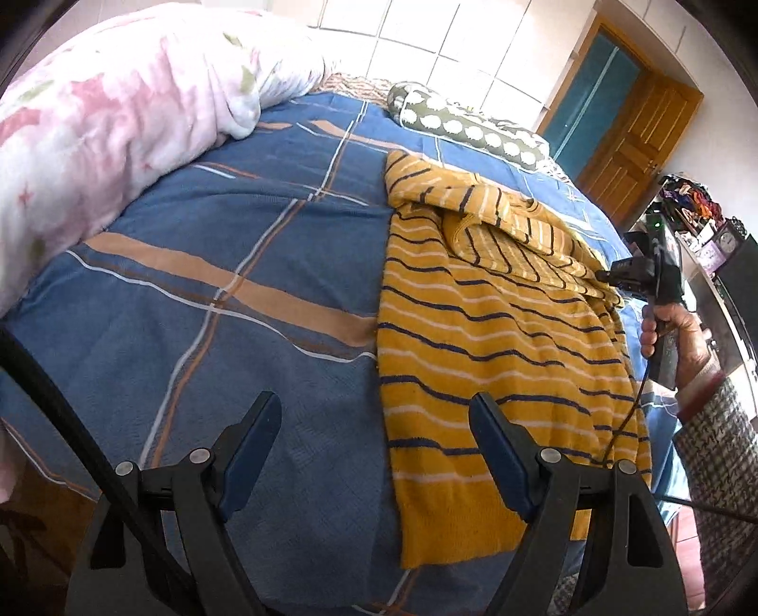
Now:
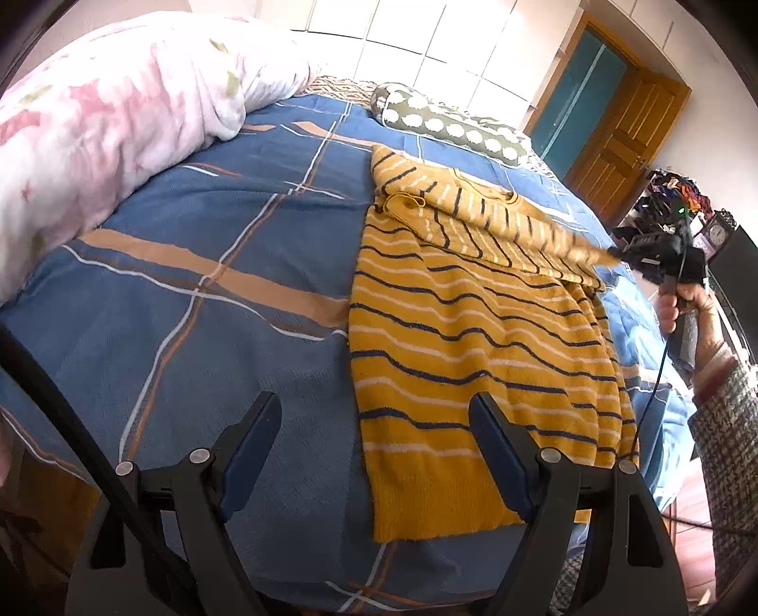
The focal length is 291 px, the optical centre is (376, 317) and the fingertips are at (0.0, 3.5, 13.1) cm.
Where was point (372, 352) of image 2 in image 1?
[403, 377]
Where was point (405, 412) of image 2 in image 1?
[436, 440]
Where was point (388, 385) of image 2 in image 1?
[419, 413]
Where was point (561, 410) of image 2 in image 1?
[583, 432]
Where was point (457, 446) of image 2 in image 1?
[482, 471]
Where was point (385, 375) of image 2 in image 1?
[417, 403]
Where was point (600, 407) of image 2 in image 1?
[619, 427]
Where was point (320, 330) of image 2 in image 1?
[345, 350]
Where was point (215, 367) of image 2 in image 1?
[236, 390]
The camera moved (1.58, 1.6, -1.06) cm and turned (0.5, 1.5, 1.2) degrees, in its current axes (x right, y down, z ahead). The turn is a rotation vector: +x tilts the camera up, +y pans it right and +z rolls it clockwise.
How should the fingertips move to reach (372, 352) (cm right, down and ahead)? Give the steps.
Match in image 1: (403, 377)
Lens distortion: small
Without the rotation = (403, 377) rotated by (-0.5, -1.5, -1.2) degrees = (397, 379)
Disparity in y = 379 - 352 = 27 px
Pixels from centre = 379 - 317 = 62 px
Depth = (focal length * move down - pixels from centre * move ahead) / disparity = (291 * 1.6 - 62 * (-1.06)) / 27 = (465.6 - (-65.72)) / 27 = 531.32 / 27 = 19.7 cm
Right of the camera = (x - centre x) * depth / focal length = (372 - 376) * 19.7 / 291 = -0.3 cm
Down from the camera = (y - centre y) * depth / focal length = (352 - 317) * 19.7 / 291 = 2.4 cm
Offset = (right, down, depth) - fingertips = (-0.3, 2.4, 19.7) - (0.0, 3.5, 13.1) = (-0.3, -1.1, 6.6) cm
Between the fingers? no
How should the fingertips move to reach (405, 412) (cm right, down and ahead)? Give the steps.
Match in image 1: (436, 440)
Lens distortion: too large to triangulate
Depth by eye: about 17.8 cm
Right of the camera: about 1.9 cm
Down from the camera: about 6.0 cm
Offset = (right, down, depth) - fingertips = (1.9, 6.0, 17.8) - (0.0, 3.5, 13.1) = (1.9, 2.5, 4.7) cm
Between the fingers? no
